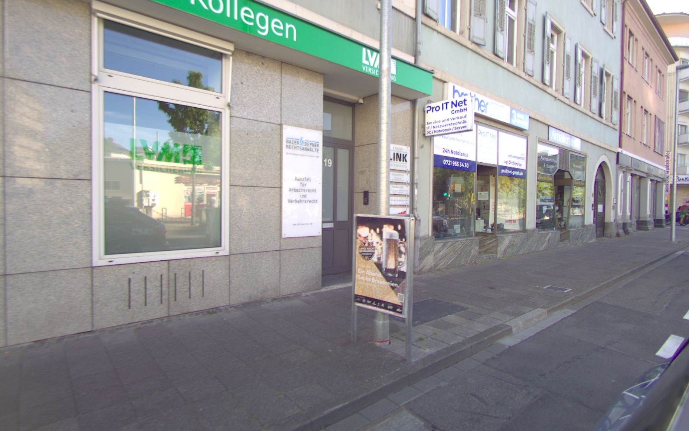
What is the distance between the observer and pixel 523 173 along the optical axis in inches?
408

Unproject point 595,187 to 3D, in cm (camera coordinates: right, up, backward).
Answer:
(1009, 110, -1478)

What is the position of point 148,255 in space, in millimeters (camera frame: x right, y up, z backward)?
(-2215, -433, -4114)

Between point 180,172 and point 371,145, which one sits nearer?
point 180,172

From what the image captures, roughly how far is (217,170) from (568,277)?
259 inches

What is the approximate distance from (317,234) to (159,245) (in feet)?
7.34

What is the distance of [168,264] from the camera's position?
4228 mm

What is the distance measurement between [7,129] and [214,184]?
6.49 ft

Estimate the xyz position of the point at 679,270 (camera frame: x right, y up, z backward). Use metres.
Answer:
(7.76, -1.21, -8.56)

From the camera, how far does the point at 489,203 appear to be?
36.4 ft

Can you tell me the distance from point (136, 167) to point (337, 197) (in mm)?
3530

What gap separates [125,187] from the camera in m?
3.97

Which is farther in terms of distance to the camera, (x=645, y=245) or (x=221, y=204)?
(x=645, y=245)

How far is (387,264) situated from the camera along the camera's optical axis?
670 cm

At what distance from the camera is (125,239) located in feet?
13.0

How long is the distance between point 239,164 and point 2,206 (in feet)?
7.73

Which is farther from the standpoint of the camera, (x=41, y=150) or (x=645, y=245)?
(x=645, y=245)

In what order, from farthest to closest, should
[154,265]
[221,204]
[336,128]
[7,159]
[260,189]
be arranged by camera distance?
[336,128] → [260,189] → [221,204] → [154,265] → [7,159]

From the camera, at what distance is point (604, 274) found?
736 centimetres

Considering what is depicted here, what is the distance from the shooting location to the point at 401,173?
6.88 metres

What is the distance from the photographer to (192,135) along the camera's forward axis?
14.4 feet

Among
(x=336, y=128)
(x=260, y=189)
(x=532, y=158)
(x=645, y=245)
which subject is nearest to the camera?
(x=260, y=189)

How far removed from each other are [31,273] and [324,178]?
13.9ft
